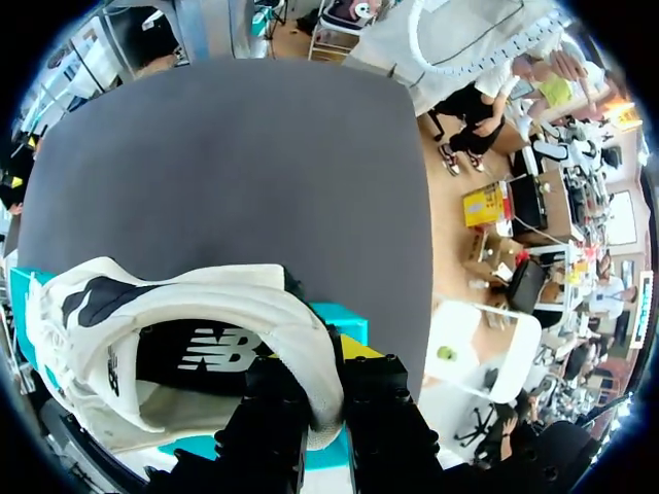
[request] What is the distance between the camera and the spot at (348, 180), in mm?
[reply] Looks like 435 mm.
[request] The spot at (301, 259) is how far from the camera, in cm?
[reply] Depth: 40.1 cm.
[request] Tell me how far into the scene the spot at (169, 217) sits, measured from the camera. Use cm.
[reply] 34.6 cm.
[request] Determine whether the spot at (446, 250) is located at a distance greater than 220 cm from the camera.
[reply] no
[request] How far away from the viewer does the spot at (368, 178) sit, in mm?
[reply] 447 mm from the camera.
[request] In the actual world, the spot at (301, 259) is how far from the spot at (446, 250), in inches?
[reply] 52.3 in or so.
